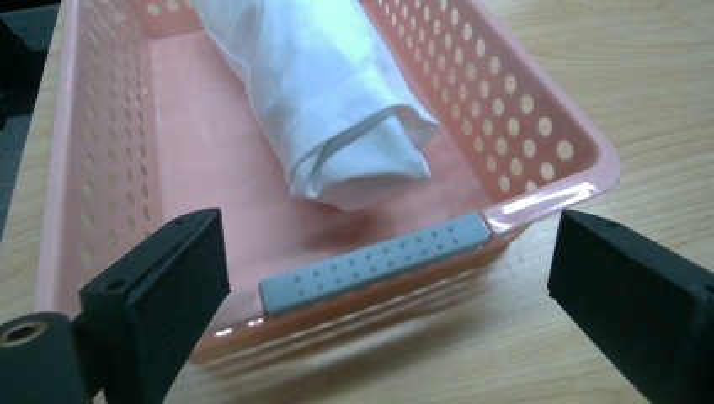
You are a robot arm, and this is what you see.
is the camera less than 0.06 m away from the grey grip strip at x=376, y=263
nope
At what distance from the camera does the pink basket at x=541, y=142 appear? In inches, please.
~6.8 in
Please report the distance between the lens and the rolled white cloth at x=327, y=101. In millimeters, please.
~169 mm
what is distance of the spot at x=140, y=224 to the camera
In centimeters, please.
~18.5 cm
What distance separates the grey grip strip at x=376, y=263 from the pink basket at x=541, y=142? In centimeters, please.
~11.0 cm
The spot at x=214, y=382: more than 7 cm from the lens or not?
yep
